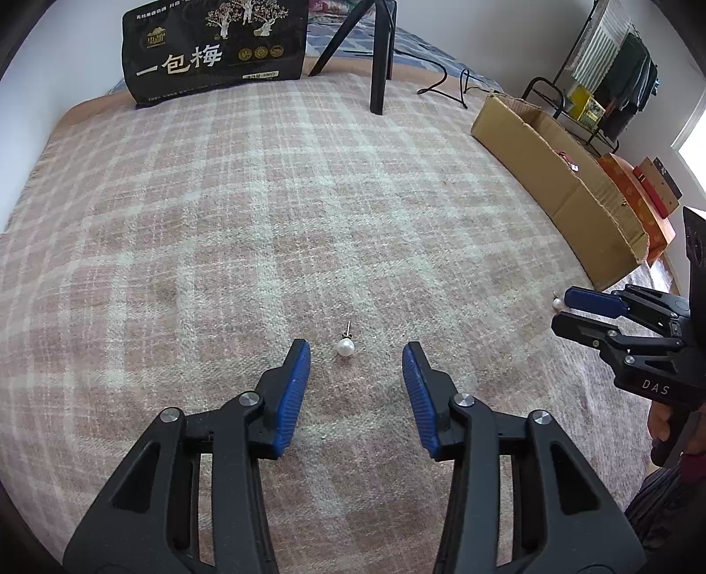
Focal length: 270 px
The difference in camera distance, the point at <216, 98> minus the point at <213, 395>, is 12 cm.
The distance from the camera to the point at <266, 117> is 22 cm.
In the comparison between the point at <485, 71> and the point at <286, 394>, the closer to the camera is the point at <286, 394>.
Given the point at <343, 157> and the point at <377, 424>, the farther one from the lens is the point at <343, 157>.
As the crow flies, the point at <266, 117> to the point at <485, 71> is 200 cm.
The point at <213, 395> and the point at <286, 394> sit about 6 cm from each other.
Measured in 3D, the distance from the point at <377, 424> to the point at <343, 157> is 19 cm.
